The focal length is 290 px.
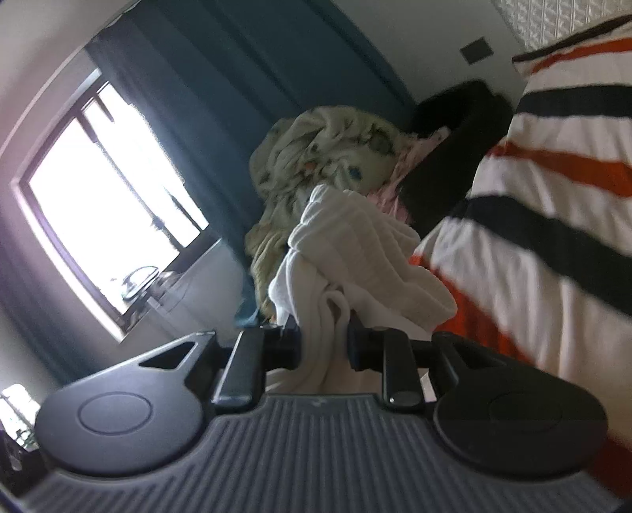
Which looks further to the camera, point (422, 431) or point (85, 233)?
point (85, 233)

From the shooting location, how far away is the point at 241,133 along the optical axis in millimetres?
1426

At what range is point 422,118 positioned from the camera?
143.0 cm

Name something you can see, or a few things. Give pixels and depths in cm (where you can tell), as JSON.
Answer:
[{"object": "window", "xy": [99, 197]}, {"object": "white ribbed garment", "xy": [356, 245]}, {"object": "striped bedspread", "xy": [553, 197], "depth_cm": 35.8}]

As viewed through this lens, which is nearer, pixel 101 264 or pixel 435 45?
pixel 435 45

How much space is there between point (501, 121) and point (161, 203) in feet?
5.894

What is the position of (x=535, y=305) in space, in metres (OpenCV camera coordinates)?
(0.269, 0.080, 0.293)

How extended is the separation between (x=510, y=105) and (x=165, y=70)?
170.4 centimetres

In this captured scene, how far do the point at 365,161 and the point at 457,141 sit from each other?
36.1 centimetres

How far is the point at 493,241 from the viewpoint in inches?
16.48

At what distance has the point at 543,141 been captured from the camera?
466 mm

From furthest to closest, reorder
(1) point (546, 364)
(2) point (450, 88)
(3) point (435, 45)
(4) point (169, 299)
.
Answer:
(4) point (169, 299)
(2) point (450, 88)
(3) point (435, 45)
(1) point (546, 364)

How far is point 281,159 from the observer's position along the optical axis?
1.239 metres

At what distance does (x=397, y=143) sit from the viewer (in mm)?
1137

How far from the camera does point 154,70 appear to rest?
48.58 inches

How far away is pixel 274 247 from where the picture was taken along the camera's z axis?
123.6 cm

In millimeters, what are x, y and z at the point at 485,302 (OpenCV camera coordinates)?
(228, 85, 358)

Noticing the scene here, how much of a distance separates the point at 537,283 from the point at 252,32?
1686mm
